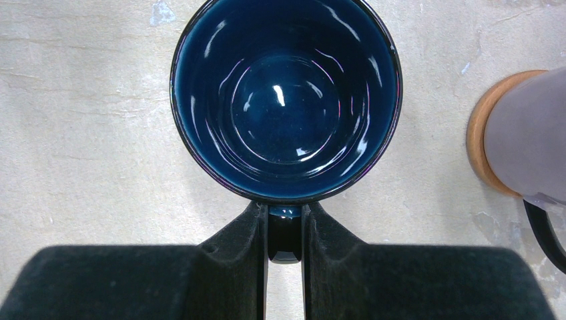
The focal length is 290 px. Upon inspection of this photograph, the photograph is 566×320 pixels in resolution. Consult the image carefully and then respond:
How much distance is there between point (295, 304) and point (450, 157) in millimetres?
156

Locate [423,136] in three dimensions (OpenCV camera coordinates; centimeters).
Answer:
(9.6, -2.0, 20.5)

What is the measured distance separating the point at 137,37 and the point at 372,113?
16.9 cm

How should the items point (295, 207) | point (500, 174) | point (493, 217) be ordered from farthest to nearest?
point (493, 217) → point (500, 174) → point (295, 207)

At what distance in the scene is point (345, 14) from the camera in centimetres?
11.6

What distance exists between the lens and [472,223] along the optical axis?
212 millimetres

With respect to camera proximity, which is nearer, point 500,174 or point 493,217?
point 500,174

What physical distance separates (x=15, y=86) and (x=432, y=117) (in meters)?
0.291

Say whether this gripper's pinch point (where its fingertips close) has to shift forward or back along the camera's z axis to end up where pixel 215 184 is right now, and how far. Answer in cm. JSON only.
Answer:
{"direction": "forward", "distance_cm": 5.6}

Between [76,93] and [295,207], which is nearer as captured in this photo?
[295,207]

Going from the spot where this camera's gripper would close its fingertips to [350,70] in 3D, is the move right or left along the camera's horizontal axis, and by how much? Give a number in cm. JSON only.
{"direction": "right", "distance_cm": 3.1}

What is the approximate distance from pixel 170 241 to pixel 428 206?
7.45 inches

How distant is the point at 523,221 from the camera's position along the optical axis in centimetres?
21.2

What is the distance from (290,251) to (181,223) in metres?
0.112

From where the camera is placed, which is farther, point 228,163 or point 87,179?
point 87,179

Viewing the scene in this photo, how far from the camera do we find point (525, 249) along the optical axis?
0.214 meters

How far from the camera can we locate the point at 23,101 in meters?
0.199

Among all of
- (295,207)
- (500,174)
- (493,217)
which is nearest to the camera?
(295,207)

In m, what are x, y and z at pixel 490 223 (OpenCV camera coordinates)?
(0.149, 0.044, 0.212)

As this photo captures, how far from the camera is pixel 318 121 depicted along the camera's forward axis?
0.159 meters

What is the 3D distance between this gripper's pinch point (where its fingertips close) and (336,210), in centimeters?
7.2

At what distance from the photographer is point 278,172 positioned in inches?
6.06

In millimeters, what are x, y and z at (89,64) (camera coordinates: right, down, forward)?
(-137, -69, 198)

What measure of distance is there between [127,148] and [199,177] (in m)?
0.054

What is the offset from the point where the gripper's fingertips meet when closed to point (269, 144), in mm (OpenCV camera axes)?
(-9, -26, 10)

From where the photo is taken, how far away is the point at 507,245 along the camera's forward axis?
21.4 centimetres

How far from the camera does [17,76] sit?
7.77 inches
